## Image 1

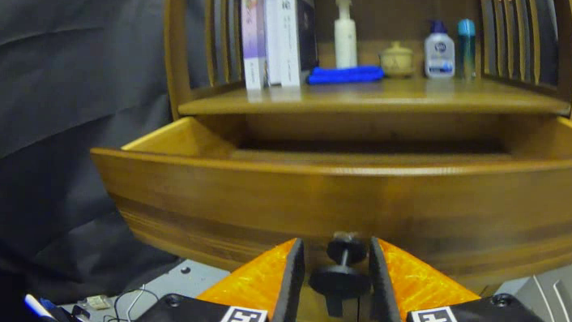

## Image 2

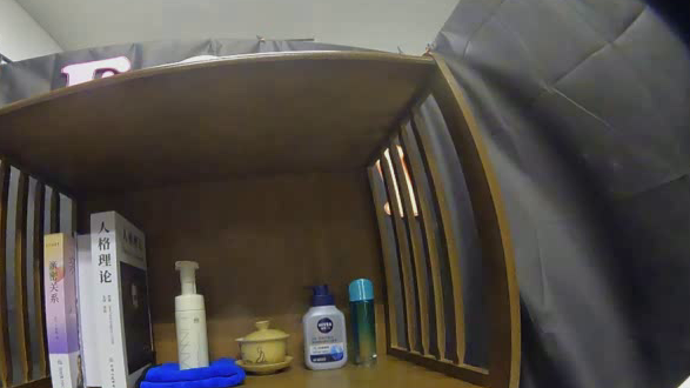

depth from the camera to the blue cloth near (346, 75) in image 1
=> 42.1 cm.
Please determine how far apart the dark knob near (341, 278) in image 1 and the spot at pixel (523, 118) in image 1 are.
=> 35.9 cm.
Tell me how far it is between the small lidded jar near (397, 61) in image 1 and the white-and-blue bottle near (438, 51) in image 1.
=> 8.7 cm.
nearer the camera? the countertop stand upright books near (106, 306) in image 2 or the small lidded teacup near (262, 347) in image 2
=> The countertop stand upright books.
